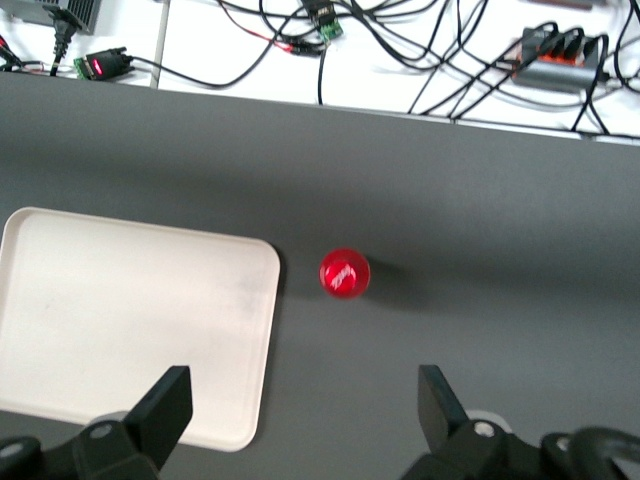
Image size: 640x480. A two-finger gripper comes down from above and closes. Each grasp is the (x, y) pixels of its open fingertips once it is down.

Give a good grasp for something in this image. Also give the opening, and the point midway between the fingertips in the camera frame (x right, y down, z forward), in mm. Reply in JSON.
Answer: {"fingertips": [[328, 304], [353, 249]], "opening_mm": 53, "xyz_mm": [14, 33, 341]}

